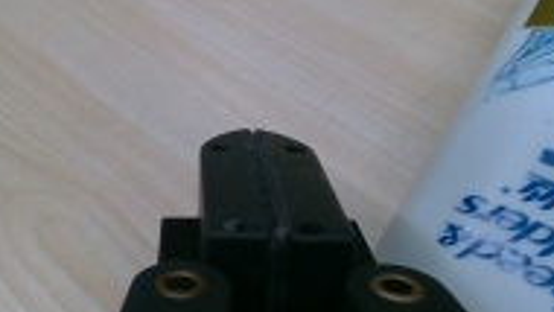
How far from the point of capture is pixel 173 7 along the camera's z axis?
18.6 cm

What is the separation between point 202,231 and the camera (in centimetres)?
7.7

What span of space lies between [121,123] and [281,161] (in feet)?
0.283

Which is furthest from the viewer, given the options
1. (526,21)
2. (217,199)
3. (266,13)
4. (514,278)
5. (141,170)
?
(266,13)

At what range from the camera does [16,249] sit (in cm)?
15.3

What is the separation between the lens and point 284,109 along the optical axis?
166mm

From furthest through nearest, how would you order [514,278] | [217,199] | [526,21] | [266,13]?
[266,13]
[526,21]
[514,278]
[217,199]

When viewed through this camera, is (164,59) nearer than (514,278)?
No

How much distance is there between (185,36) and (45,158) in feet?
0.173

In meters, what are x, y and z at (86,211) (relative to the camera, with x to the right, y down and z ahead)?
(-0.049, 0.014, 0.157)

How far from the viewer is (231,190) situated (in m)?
0.086

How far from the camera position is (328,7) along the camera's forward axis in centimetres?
18.0

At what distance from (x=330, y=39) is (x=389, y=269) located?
0.109 m

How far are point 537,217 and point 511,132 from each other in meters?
0.017

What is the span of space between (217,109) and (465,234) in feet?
0.256

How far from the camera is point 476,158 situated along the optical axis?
119 millimetres

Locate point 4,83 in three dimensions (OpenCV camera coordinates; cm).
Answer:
(-8.1, -2.2, 17.8)

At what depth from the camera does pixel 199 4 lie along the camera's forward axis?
0.186m

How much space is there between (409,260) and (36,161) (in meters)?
0.102

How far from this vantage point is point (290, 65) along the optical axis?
0.172 m

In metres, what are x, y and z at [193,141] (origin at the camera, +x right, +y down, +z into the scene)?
(-0.022, -0.004, 0.164)

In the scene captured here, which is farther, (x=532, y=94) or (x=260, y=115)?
(x=260, y=115)

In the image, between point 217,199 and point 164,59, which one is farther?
point 164,59
